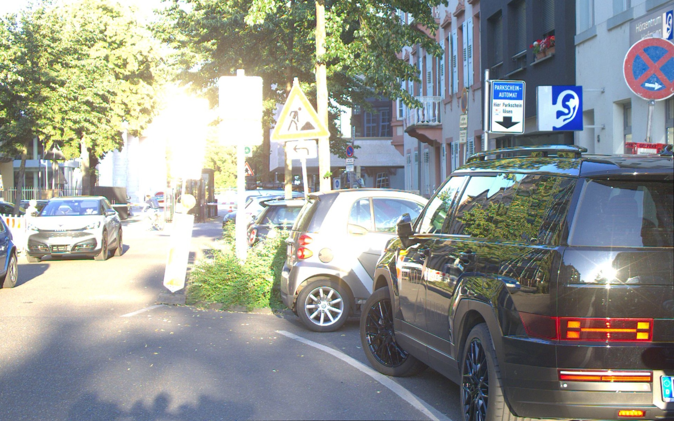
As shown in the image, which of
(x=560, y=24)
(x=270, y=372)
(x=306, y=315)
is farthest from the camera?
(x=560, y=24)

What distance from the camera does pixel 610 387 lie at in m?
5.84

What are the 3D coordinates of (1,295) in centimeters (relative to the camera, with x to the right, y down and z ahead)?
(-512, 136, 1850)

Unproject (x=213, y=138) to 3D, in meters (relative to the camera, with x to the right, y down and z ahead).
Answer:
(-1.74, -0.97, 17.27)

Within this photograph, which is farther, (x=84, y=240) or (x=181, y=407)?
(x=84, y=240)

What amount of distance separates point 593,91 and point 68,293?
979 centimetres

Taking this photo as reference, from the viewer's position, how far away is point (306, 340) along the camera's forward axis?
40.5 feet

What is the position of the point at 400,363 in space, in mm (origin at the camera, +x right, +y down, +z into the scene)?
(531, 1253, 9654)

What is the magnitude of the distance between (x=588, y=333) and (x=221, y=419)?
290 cm

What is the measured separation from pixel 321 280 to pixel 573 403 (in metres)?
7.29

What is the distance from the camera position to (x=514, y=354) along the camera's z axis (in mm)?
6418

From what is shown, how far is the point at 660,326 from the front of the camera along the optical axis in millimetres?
6013

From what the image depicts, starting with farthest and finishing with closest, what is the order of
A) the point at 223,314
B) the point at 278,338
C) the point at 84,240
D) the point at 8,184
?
1. the point at 8,184
2. the point at 84,240
3. the point at 223,314
4. the point at 278,338

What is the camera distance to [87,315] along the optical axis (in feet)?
50.3

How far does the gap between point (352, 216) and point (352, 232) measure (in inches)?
7.2

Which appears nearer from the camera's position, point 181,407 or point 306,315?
point 181,407

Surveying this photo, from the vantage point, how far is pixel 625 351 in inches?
234

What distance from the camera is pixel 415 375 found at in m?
9.44

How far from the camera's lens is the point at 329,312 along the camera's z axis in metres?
12.8

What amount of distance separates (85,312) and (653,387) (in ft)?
35.4

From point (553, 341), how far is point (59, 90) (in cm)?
3774

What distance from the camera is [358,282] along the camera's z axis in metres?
12.9

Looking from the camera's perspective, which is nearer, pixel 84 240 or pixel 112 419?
pixel 112 419
